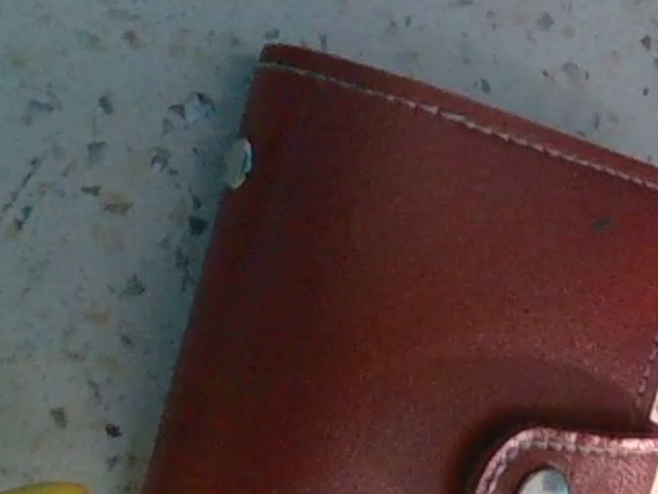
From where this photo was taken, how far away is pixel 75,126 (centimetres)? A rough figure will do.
Around 11 cm.
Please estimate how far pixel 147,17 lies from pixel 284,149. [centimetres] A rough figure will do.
It's about 3 cm.
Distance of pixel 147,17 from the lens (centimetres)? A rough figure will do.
11 cm from the camera.
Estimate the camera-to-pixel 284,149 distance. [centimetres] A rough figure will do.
Estimated at 10 cm.
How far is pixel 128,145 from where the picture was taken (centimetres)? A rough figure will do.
Close to 11 cm.
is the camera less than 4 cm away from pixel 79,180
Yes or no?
No
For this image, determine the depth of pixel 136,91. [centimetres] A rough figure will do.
Depth: 11 cm.
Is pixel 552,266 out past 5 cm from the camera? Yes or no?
Yes
